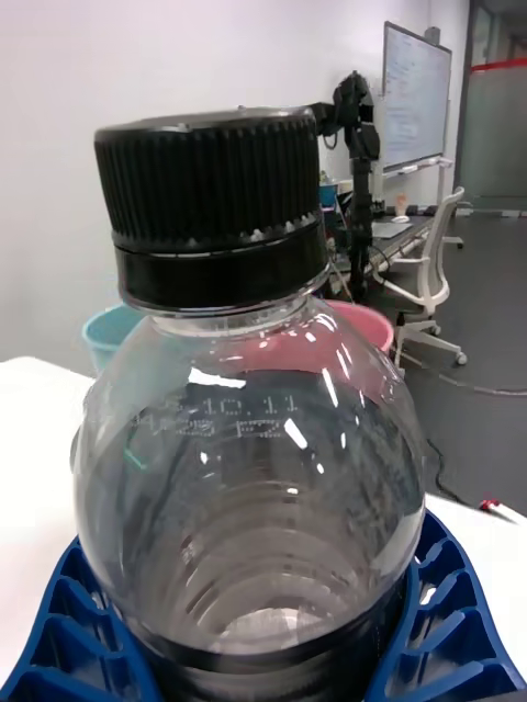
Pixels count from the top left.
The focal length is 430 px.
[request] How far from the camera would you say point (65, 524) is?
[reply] Roughly 50.1 centimeters from the viewpoint.
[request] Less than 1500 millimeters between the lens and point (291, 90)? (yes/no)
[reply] No.
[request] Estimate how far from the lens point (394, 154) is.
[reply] Looks like 325.3 centimeters.
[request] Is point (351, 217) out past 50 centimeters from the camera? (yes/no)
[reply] Yes.
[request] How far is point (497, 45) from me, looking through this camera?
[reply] 555.4 centimeters from the camera.
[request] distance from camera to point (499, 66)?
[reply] The depth is 542.6 centimeters.
